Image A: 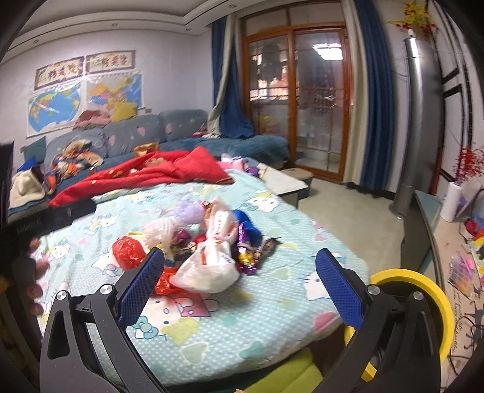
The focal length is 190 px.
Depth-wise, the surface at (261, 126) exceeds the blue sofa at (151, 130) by 37 cm.
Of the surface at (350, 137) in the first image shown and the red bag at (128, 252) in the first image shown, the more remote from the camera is the surface at (350, 137) in the first image shown.
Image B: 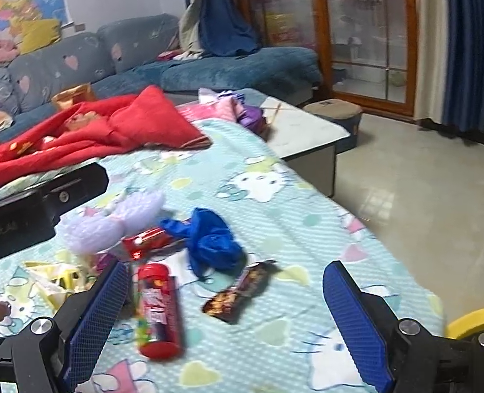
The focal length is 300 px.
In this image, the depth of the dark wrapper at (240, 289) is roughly 26 cm.
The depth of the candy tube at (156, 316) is 23 cm.
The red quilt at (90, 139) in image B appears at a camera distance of 56 cm.
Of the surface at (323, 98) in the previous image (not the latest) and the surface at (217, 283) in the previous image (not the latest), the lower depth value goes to the surface at (217, 283) in the previous image (not the latest).
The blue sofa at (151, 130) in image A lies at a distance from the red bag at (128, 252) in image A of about 269 cm.
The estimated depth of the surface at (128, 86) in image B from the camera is 202 cm.
